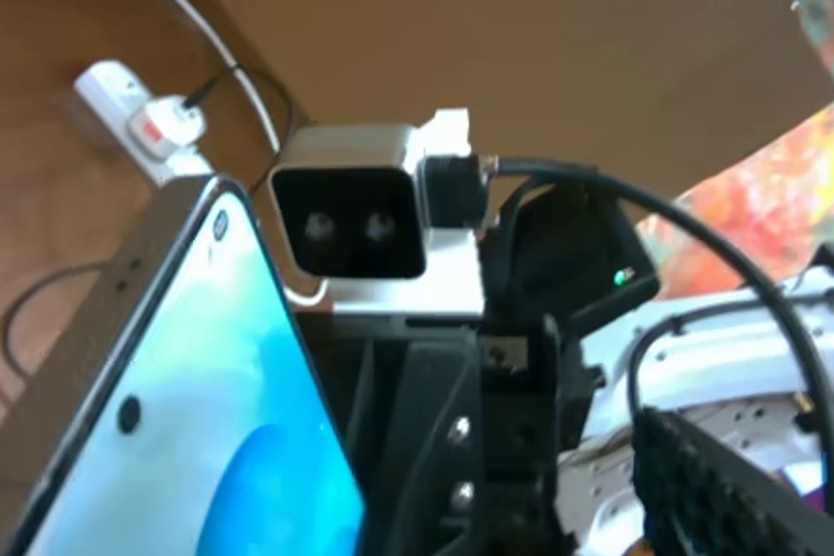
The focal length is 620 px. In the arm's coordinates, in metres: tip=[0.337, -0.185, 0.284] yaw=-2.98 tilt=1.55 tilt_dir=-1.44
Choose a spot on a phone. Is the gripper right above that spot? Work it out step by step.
Phone: pixel (197, 469)
Spot straight below the gripper: below the image
Gap right in the image ≈ -0.025 m
Gap up in the image ≈ -0.012 m, ignoring height (the point only appears above the landing spot because of the viewpoint)
Image right, in the arm's axes = (cos(yaw), sin(yaw)) = (cos(-2.98), sin(-2.98)) = (-0.987, -0.161)
Image up, in the arm's axes = (-sin(yaw), cos(yaw)) = (0.161, -0.987)
Move = gap right × image right + gap up × image up = -0.025 × (-0.987, -0.161) + (-0.012) × (0.161, -0.987) = (0.023, 0.016) m
New position = tip + move = (0.337, -0.185) + (0.023, 0.016) = (0.360, -0.169) m
Distance to move = √(0.023² + 0.016²) = 0.028 m
Lined up (within 0.02 m)? 0.028 ≥ 0.02, so no
